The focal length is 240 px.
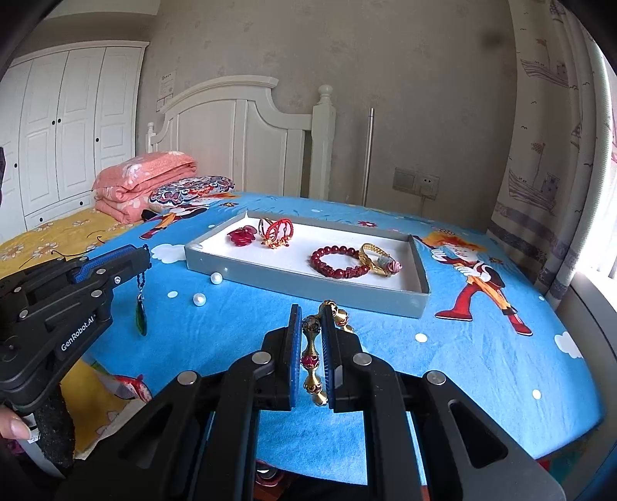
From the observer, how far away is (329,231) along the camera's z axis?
0.389 m

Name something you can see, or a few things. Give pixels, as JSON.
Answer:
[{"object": "gold bracelet", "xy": [313, 353]}]

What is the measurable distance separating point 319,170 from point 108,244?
778 millimetres

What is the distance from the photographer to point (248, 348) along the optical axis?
18.5 cm

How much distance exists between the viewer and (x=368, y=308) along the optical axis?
0.237m

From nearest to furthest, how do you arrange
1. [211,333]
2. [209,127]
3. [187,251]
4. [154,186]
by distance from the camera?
[211,333], [187,251], [154,186], [209,127]

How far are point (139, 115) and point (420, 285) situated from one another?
248.3 centimetres

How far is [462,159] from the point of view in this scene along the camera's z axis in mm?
699

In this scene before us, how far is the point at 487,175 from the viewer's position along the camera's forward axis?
2.198ft

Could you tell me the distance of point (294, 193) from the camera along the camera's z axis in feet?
3.339

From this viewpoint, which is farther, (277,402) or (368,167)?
(368,167)

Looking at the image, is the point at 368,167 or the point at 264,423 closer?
the point at 264,423

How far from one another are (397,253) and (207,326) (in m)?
0.291

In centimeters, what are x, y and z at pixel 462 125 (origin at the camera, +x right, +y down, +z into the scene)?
(56.2, -47.6, 64.7)

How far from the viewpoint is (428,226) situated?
1.703 ft

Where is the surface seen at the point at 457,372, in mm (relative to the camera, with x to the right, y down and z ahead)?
(129, 103, 161)

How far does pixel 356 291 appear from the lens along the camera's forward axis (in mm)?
231

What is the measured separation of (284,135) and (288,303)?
0.897 meters
